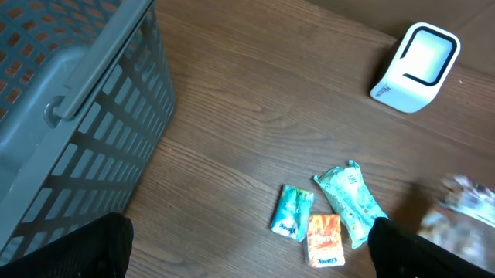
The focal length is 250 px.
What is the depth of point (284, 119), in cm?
45.2
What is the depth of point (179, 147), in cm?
43.1
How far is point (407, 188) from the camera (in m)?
0.431
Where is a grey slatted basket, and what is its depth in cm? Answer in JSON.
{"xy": [69, 116], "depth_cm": 15.2}
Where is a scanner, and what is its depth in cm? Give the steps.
Position in the image: (415, 67)
Opposite edges: (392, 55), (443, 82)
Span in the image = √((443 − 392)² + (82 − 55)²) = 58 px
True span ≈ 9.3 cm
Distance from the camera = focal length × true span ÷ span in the image = 250 × 9.3 ÷ 58 = 40.1 cm
